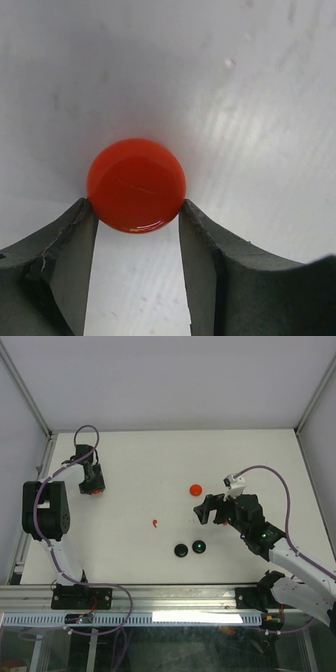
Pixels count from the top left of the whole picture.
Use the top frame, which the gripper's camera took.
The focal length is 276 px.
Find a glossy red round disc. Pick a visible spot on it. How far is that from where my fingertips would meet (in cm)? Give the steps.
Where the fingertips would meet: pixel (137, 204), depth ≈ 14.9 cm
Glossy red round disc: pixel (136, 183), depth ≈ 12.2 cm
Ahead = object depth - fingertip depth = 12.2 - 14.9 = -2.7 cm
Right of the fingertips ≈ -0.1 cm
Down from the fingertips ≈ -1.2 cm
Distance = √(ahead² + right² + down²) = √((-2.7)² + (-0.1)² + (-1.2)²) = 3.0 cm
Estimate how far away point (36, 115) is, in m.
0.133
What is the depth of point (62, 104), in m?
0.131
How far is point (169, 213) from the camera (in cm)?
12.8
